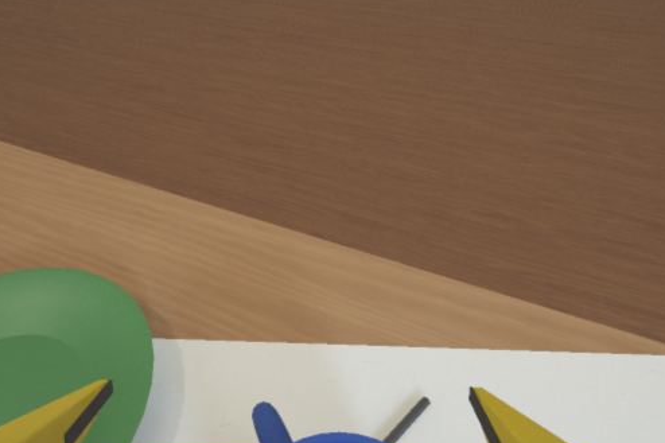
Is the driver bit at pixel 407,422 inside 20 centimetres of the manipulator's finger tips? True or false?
True.
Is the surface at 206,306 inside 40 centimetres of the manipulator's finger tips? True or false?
True.
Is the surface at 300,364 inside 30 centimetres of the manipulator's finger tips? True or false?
True.
